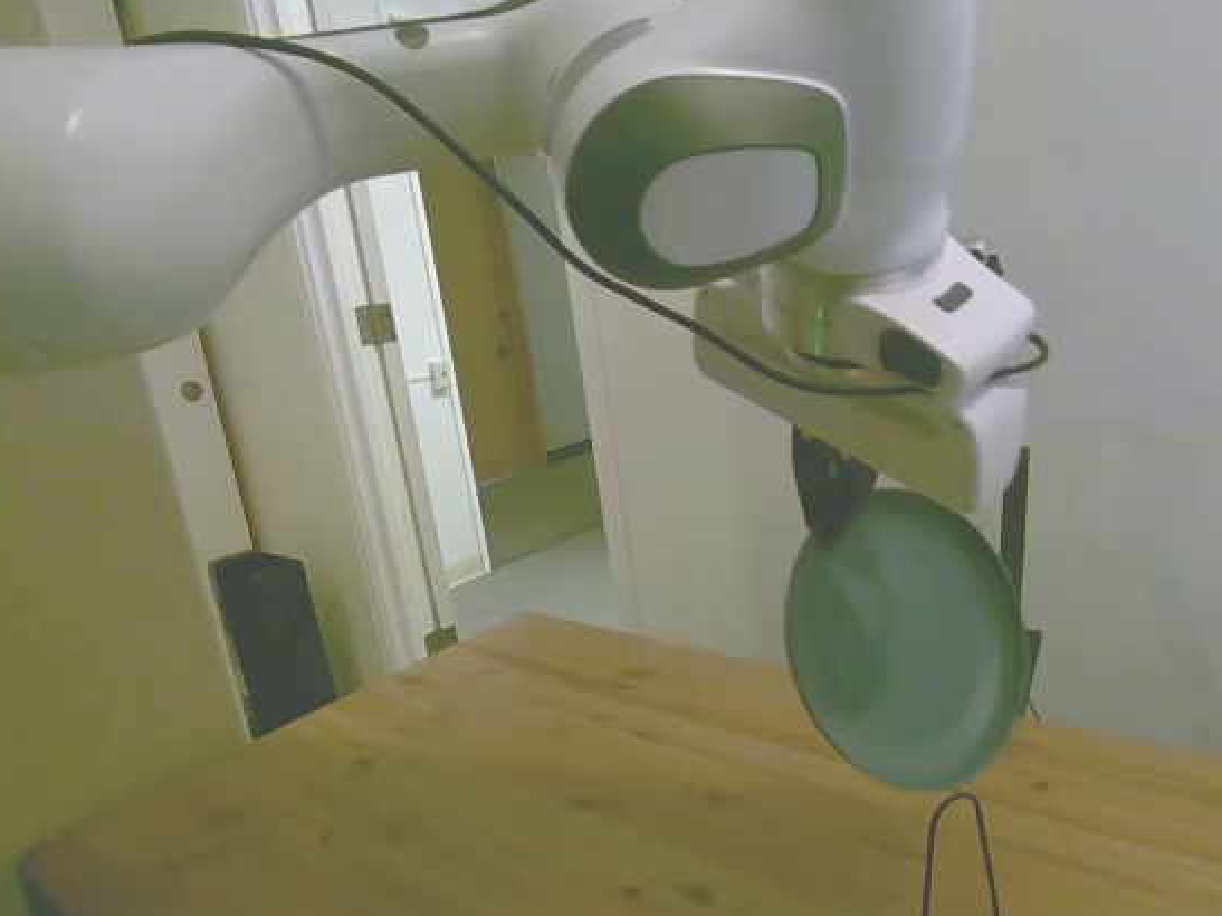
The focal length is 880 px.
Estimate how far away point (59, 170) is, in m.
0.277
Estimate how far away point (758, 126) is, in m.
0.312
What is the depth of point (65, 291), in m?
0.292
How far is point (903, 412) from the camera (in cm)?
43.5
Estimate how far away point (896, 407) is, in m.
0.437
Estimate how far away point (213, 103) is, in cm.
32.4
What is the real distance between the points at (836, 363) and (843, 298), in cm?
4.8
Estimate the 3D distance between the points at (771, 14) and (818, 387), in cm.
19.7
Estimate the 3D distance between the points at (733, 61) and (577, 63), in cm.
6.4
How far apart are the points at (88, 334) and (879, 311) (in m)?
0.309
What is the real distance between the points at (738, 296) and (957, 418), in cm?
14.0
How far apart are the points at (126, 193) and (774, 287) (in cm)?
26.2
